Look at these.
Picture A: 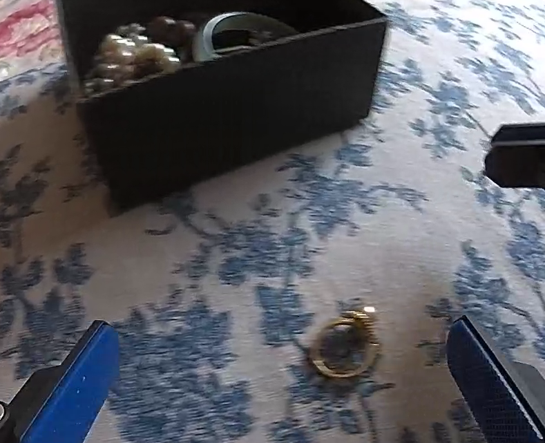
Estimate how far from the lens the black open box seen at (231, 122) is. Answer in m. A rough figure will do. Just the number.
0.16
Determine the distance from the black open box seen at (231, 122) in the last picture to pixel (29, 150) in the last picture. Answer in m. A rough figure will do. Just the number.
0.11
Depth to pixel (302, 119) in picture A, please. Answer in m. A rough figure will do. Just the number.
0.18
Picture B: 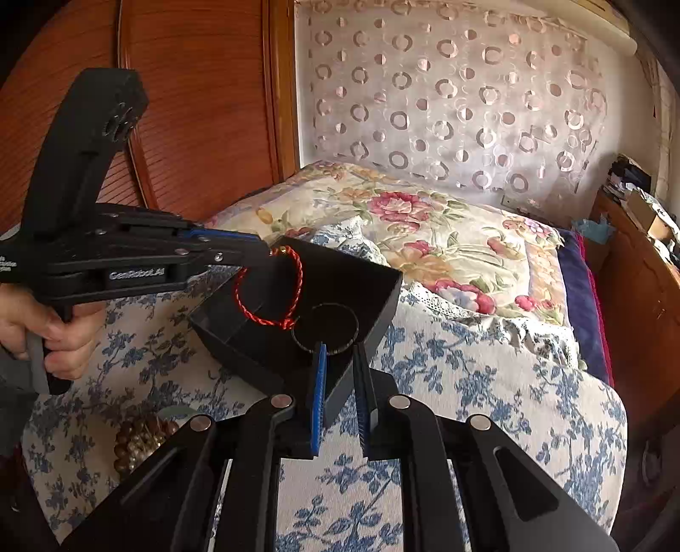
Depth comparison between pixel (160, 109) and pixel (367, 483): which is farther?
pixel (160, 109)
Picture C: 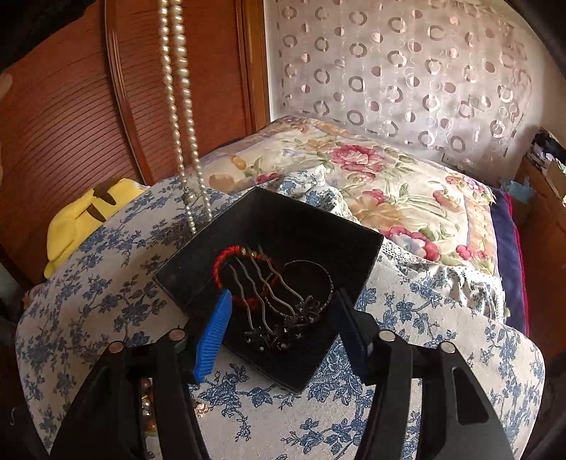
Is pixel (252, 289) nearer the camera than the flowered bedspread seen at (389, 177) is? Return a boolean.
True
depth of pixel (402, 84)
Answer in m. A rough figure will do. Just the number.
1.19
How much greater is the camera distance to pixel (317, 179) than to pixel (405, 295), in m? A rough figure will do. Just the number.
0.60
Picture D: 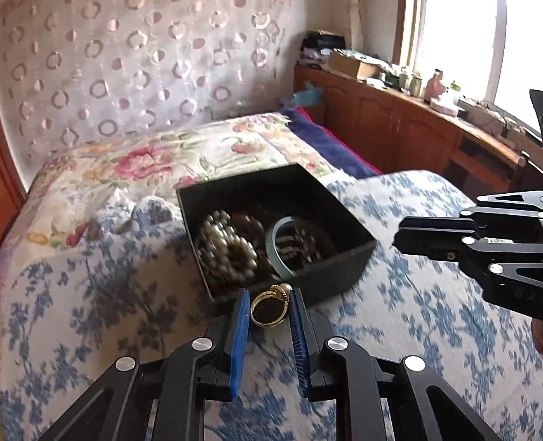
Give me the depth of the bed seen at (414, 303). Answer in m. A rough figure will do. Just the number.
0.20
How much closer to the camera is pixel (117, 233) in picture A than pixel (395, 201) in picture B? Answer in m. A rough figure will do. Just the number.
0.91
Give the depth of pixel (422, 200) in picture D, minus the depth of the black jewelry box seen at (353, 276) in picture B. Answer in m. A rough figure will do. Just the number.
0.09
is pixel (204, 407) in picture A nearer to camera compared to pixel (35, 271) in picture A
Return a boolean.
True
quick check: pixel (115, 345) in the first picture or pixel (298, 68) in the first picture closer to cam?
pixel (115, 345) in the first picture
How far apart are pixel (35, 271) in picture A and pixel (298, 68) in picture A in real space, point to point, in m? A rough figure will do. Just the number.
0.13
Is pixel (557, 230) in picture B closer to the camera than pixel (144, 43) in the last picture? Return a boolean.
True
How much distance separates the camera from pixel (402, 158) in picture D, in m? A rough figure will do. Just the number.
1.32
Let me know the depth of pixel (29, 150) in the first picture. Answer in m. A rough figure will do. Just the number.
0.19
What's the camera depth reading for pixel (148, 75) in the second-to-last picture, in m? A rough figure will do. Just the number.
0.55
